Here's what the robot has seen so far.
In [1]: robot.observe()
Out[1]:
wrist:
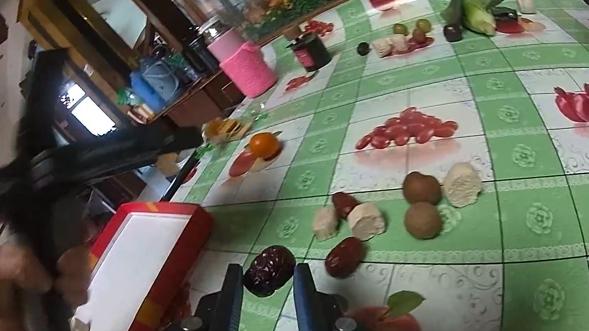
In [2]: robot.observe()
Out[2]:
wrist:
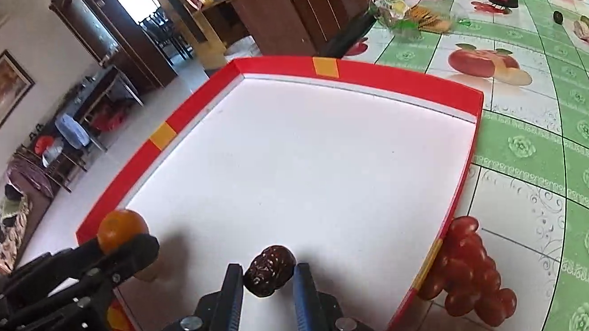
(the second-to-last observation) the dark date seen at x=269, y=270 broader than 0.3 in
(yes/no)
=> Yes
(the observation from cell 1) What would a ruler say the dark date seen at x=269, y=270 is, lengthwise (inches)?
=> 1.1
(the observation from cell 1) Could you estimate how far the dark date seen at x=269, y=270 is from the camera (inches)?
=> 4.6
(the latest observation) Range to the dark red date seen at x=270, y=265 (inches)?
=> 4.7
